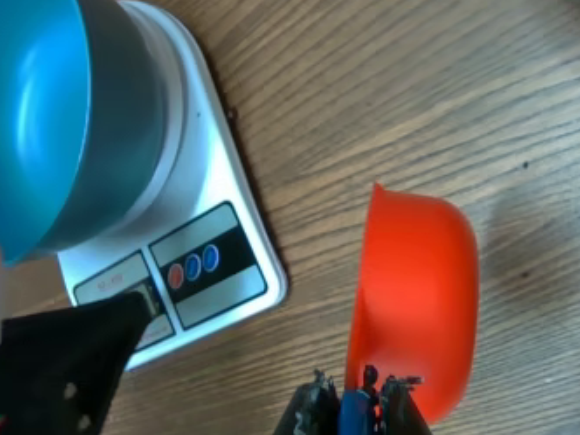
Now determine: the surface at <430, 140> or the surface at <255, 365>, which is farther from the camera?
the surface at <255, 365>
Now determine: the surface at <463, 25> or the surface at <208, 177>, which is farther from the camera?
the surface at <208, 177>
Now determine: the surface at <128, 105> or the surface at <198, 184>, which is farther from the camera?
the surface at <198, 184>
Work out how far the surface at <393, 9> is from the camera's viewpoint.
~0.289 m
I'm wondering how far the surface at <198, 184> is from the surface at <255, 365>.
~0.109 m
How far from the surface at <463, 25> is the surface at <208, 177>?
~0.159 m
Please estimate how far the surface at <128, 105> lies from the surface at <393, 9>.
~0.141 m
